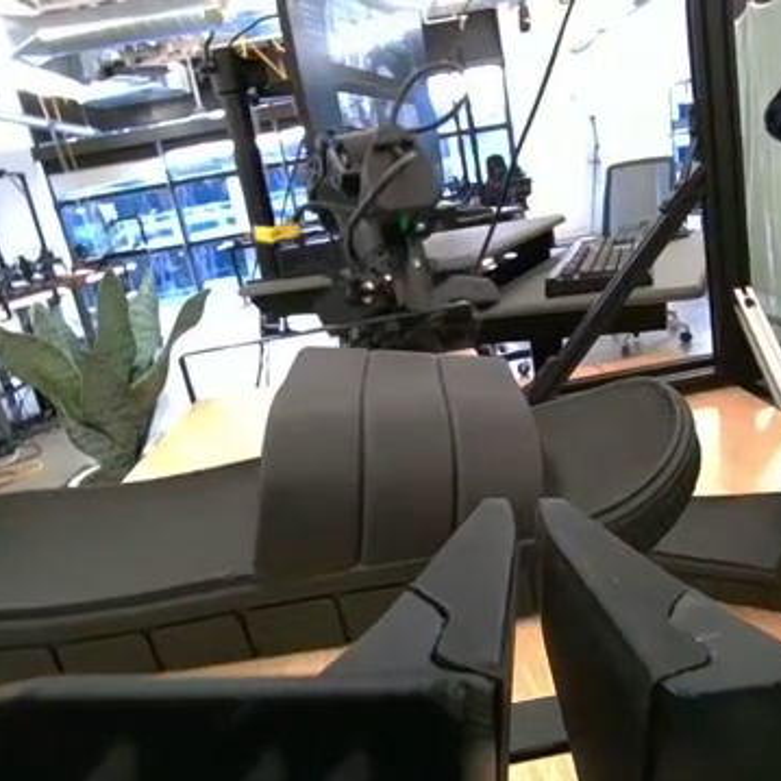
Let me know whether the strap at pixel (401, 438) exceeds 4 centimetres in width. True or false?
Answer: true
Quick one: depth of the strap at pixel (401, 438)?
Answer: 17.0 centimetres
